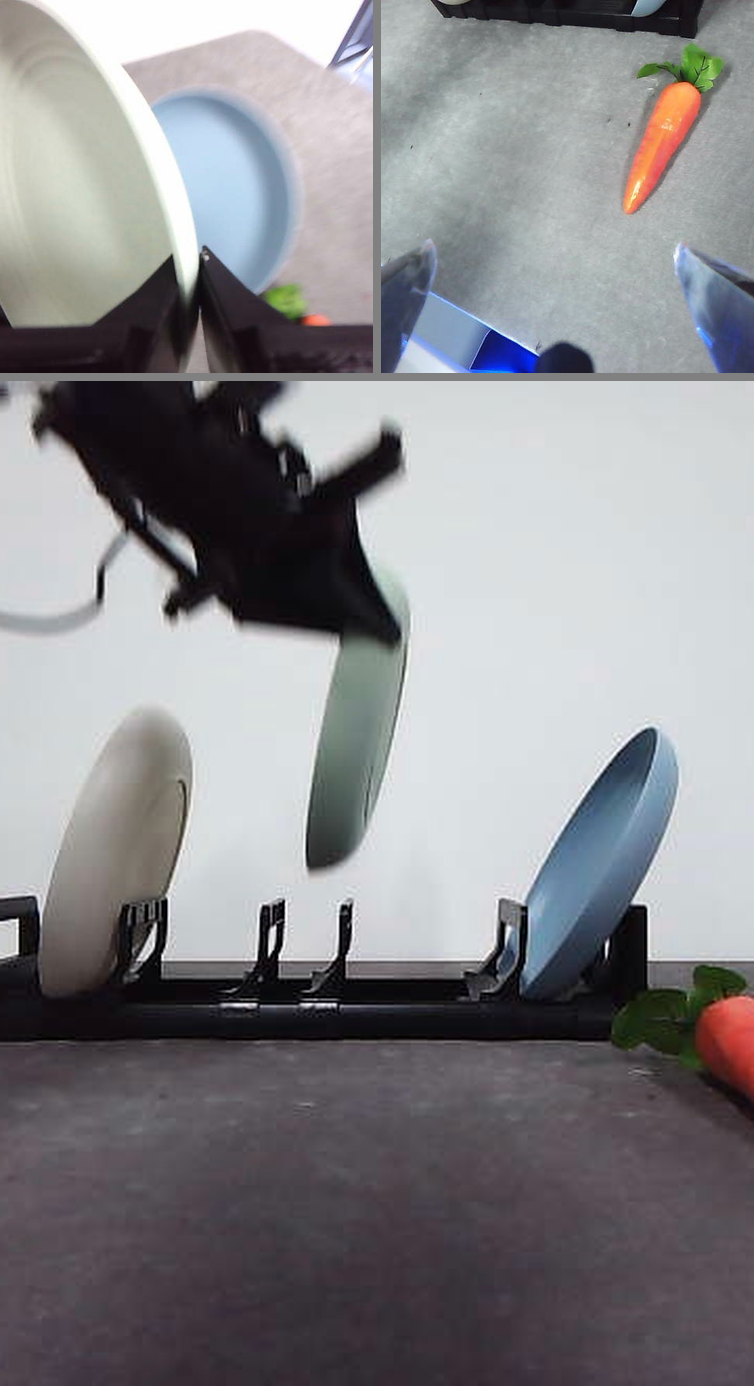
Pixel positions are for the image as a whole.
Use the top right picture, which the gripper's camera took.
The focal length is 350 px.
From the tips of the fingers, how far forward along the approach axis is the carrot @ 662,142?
About 8.5 in along the axis.
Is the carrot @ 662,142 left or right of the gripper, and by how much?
About 4.0 in right.
